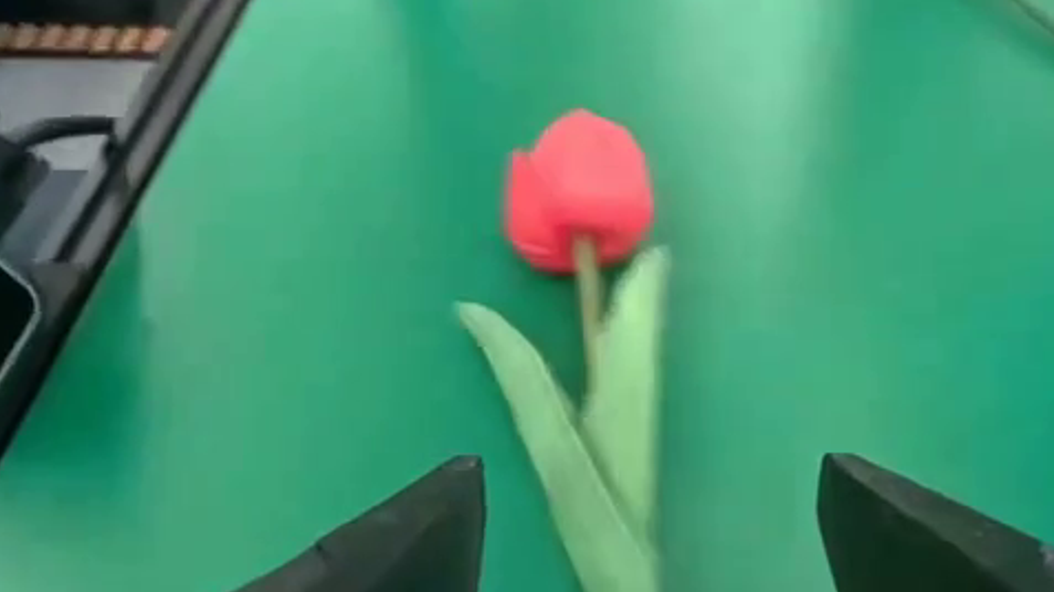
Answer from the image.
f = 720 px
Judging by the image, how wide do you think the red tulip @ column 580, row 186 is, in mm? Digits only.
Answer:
37
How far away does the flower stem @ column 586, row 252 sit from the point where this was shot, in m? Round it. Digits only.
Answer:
0.18
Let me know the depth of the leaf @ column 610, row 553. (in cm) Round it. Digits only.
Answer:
15
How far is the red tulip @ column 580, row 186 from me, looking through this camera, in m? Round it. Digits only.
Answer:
0.18
